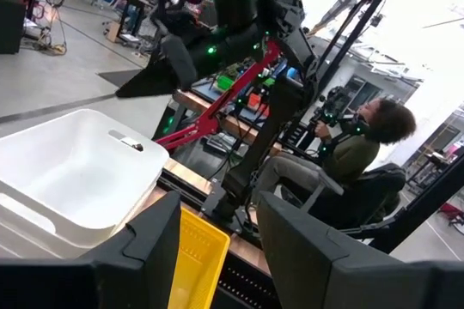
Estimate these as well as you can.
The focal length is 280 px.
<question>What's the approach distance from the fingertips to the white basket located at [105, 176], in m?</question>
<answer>0.322m</answer>
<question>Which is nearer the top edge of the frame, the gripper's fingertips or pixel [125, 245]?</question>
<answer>the gripper's fingertips</answer>
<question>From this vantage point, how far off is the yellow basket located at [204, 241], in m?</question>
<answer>0.400m</answer>
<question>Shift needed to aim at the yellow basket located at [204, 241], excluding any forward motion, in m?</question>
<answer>left: 0.001m and down: 0.196m</answer>
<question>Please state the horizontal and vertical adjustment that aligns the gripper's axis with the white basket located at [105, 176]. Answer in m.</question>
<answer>left: 0.163m and down: 0.131m</answer>
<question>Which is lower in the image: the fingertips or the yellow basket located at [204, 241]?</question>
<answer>the yellow basket located at [204, 241]</answer>
